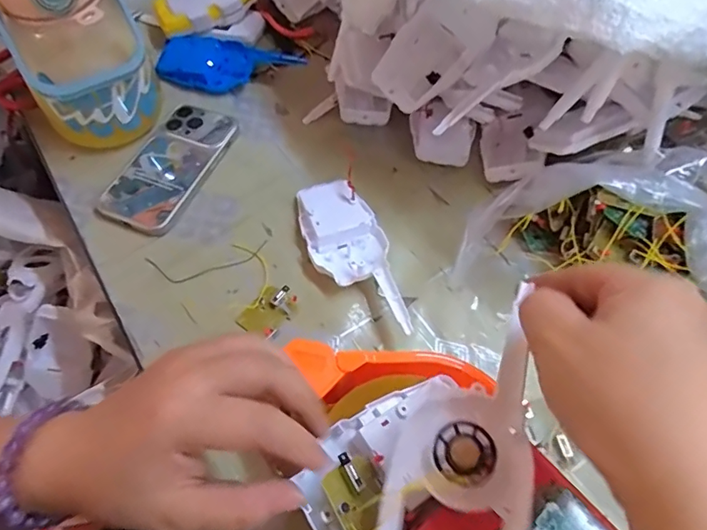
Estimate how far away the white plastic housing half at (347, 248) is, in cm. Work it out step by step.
Endpoints: (347, 180), (401, 328)
True size ≈ 13.0 cm
Size in pixels = √((401 - 347)² + (328 - 180)²) = 158 px
Focal length ≈ 490 px
Depth = focal length × true size / size in pixels = 490 × 13.0 / 158 = 40.3 cm
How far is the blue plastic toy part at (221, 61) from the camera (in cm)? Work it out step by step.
Endpoints: (167, 40), (305, 64)
True size ≈ 15.1 cm
Size in pixels = √((305 - 167)² + (64 - 40)²) = 140 px
Depth = focal length × true size / size in pixels = 490 × 15.1 / 140 = 52.9 cm
